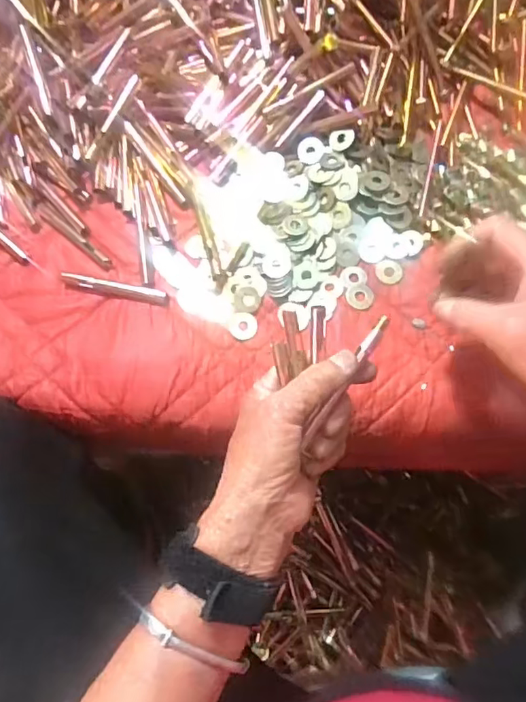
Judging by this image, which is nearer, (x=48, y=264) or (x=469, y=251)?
(x=469, y=251)

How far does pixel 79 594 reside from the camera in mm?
401

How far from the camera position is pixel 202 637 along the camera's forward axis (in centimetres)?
29.2

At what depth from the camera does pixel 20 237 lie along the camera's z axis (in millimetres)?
467

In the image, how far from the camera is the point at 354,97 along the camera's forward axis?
0.494 meters

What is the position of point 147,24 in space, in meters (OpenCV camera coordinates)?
(-0.111, -0.312, 0.514)

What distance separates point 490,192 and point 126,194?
311mm

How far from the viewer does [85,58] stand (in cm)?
49.8

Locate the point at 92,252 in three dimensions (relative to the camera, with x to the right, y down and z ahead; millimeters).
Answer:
(-146, -84, 459)

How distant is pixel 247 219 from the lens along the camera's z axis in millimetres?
462

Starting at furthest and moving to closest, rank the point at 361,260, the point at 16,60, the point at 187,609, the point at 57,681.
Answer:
1. the point at 16,60
2. the point at 361,260
3. the point at 57,681
4. the point at 187,609

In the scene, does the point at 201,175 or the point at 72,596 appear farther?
the point at 201,175

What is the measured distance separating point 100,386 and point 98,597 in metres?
0.160

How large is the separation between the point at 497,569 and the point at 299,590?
0.282 m

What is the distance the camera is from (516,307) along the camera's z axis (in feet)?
1.019

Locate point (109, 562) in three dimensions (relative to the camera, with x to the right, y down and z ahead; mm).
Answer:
(-121, 165, 422)

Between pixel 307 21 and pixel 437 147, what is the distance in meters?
0.165

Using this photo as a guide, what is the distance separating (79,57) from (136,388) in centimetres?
31.8

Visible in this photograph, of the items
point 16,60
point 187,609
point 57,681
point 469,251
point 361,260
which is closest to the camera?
point 187,609

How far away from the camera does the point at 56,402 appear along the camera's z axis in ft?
1.370

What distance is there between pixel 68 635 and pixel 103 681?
0.365 ft

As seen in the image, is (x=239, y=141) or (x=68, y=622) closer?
(x=68, y=622)

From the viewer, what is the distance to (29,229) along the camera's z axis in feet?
1.541
